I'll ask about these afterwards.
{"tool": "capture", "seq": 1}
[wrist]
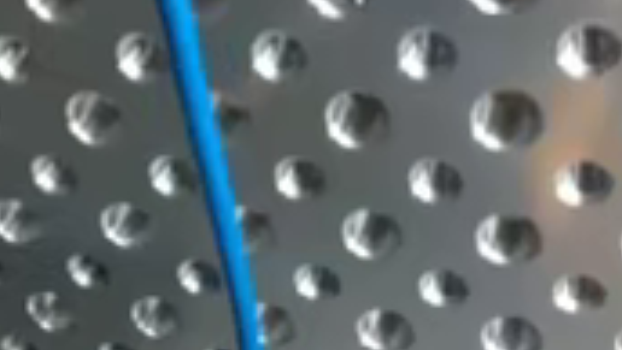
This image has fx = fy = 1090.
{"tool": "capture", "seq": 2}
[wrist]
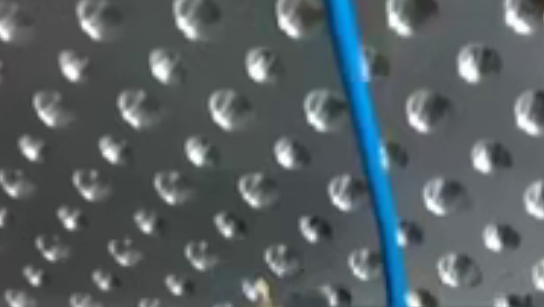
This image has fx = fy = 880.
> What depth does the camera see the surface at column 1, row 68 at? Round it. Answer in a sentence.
It's about 19 centimetres away.
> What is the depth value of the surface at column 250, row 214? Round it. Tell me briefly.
19 centimetres, roughly.
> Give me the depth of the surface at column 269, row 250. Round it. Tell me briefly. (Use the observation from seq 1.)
17 centimetres from the camera.
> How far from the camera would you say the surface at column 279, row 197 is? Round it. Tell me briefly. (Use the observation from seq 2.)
19 centimetres or so.
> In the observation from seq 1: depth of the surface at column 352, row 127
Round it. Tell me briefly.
Estimated at 16 centimetres.
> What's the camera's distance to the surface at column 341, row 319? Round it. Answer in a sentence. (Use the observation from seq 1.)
It's 18 centimetres away.
